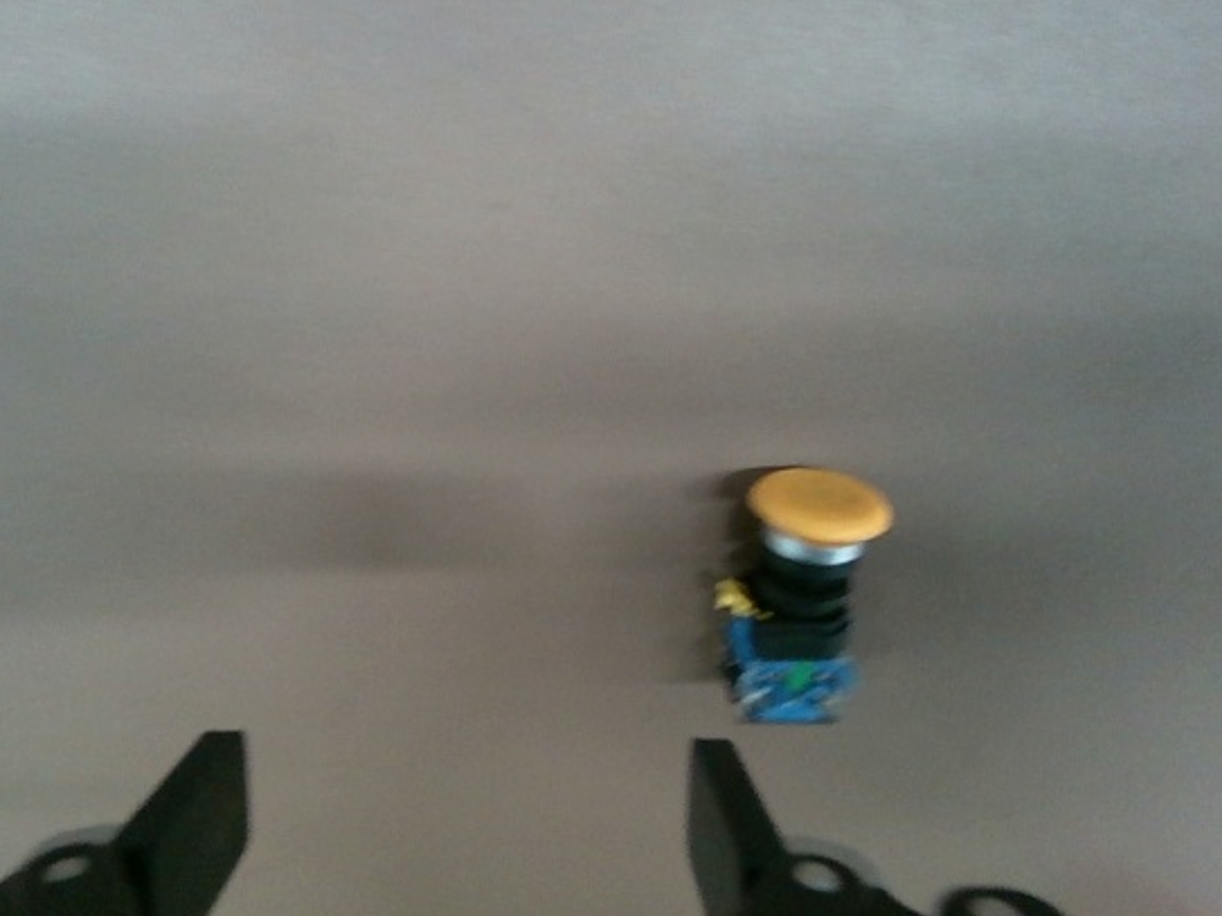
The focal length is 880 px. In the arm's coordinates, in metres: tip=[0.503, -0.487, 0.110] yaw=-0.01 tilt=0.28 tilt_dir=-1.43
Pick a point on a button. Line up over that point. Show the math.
Button: pixel (797, 595)
Where the gripper would land: (472, 532)
Offset right in the picture ≈ 0.095 m
Offset up in the picture ≈ -0.011 m
Picture right, in the arm's axes = (cos(yaw), sin(yaw)) = (cos(-0.01), sin(-0.01)) = (1.000, -0.010)
Picture up, in the arm's axes = (-sin(yaw), cos(yaw)) = (0.010, 1.000)
Move = offset right × picture right + offset up × picture up = 0.095 × (1.000, -0.010) + (-0.011) × (0.010, 1.000) = (0.095, -0.012) m
New position = tip + move = (0.503, -0.487) + (0.095, -0.012) = (0.598, -0.499) m
Length of the move = √(0.095² + (-0.012)²) = 0.096 m
Lined up before moving (within 0.02 m)? 0.096 ≥ 0.02, so no
